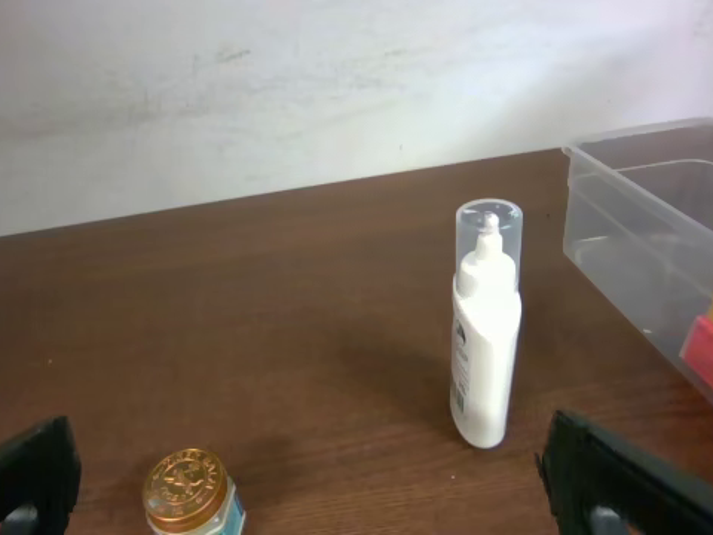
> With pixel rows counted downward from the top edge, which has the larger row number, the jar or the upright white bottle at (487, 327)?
the jar
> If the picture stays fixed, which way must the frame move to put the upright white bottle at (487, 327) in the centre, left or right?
right
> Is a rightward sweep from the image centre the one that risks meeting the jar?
no
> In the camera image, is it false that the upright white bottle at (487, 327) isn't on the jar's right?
yes
